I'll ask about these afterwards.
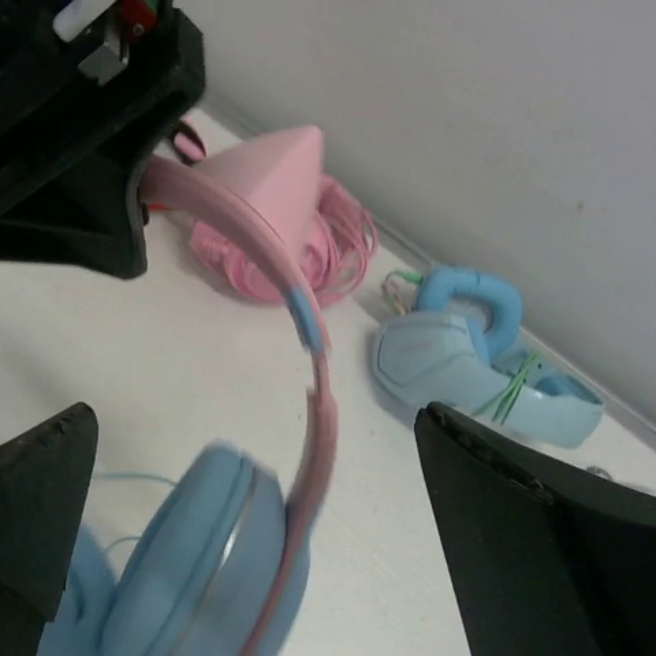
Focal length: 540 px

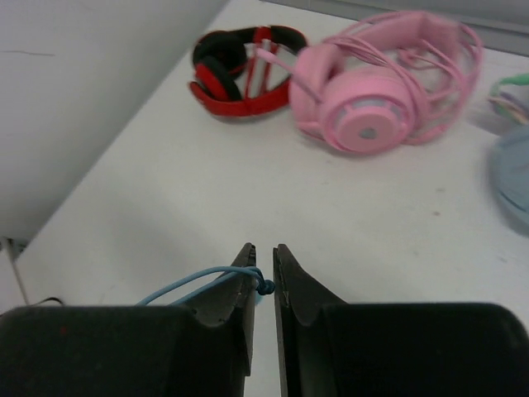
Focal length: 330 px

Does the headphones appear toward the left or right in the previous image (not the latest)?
left
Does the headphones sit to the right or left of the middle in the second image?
right
